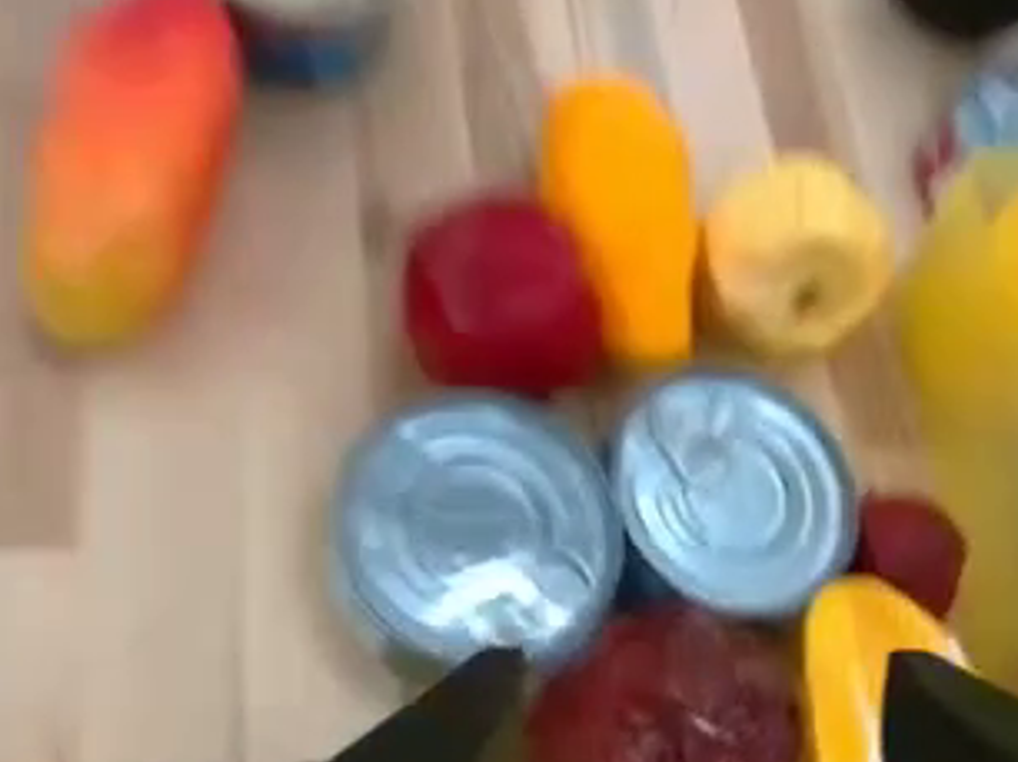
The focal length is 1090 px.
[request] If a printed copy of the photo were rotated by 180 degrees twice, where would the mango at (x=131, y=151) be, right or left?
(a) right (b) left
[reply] b
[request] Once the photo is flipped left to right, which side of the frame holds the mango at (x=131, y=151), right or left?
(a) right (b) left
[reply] a
